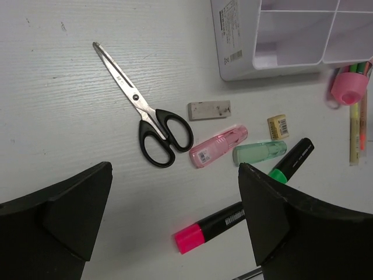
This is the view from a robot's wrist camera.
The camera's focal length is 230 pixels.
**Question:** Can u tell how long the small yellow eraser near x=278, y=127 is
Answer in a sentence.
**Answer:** At its longest, the small yellow eraser near x=278, y=127 measures roughly 34 millimeters.

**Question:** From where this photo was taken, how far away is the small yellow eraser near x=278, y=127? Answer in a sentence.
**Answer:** From the viewpoint of this photo, the small yellow eraser near x=278, y=127 is 317 millimeters away.

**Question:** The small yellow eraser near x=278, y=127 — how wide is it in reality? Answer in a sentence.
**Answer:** A gripper closing on the small yellow eraser near x=278, y=127 needs an opening of about 24 millimeters.

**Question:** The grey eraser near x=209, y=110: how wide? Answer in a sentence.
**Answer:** The grey eraser near x=209, y=110 has a width of 21 millimeters.

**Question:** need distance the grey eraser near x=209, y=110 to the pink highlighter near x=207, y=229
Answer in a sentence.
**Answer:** As the crow flies, the grey eraser near x=209, y=110 to the pink highlighter near x=207, y=229 is 148 millimeters.

